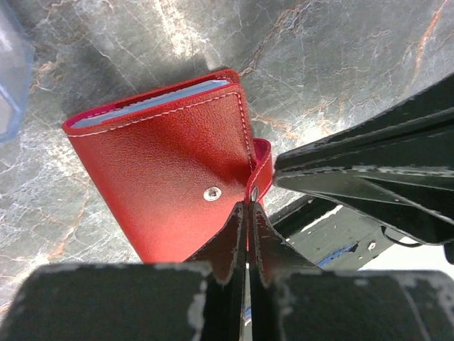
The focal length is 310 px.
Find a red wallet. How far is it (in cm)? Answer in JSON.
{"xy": [175, 160], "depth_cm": 13.7}
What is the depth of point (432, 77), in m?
0.224
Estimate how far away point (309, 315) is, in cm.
3.0
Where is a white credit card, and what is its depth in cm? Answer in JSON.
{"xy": [206, 85], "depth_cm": 13.1}
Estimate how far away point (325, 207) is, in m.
0.252
